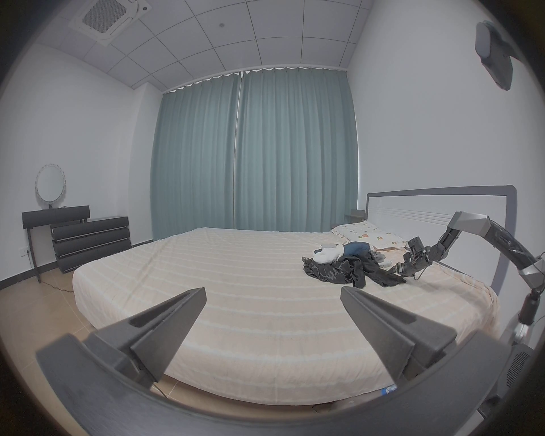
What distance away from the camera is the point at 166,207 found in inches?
84.22

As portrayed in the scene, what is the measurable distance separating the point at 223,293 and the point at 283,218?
60.46 inches

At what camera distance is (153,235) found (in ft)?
7.32

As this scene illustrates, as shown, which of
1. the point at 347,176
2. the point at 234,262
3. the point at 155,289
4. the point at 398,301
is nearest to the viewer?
the point at 398,301

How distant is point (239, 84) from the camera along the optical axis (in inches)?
70.54

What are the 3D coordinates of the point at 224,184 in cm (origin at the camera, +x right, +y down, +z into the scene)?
(-66.6, -46.6, 199.6)

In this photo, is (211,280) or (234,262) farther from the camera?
(234,262)

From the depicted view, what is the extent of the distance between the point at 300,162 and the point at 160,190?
7.543ft

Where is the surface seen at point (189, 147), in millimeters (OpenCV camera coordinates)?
(-1284, -1098, 1984)

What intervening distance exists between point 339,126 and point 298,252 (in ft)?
6.11

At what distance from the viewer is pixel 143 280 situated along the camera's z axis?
1.584ft

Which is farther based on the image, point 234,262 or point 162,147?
point 162,147

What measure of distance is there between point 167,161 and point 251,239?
81.85 inches

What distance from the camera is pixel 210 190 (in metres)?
2.03

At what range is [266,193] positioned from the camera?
6.411 ft

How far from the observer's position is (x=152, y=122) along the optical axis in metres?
1.89

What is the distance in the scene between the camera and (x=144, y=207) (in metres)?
2.03

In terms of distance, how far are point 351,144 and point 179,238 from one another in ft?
7.71

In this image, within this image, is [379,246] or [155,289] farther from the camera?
[379,246]

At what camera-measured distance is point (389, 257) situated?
77.3cm

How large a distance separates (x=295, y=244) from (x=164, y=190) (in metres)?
2.32

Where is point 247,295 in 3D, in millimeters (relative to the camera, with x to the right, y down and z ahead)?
(-87, 282, 495)

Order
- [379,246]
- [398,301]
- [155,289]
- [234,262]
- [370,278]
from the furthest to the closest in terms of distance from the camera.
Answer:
[379,246] > [234,262] > [370,278] > [155,289] > [398,301]
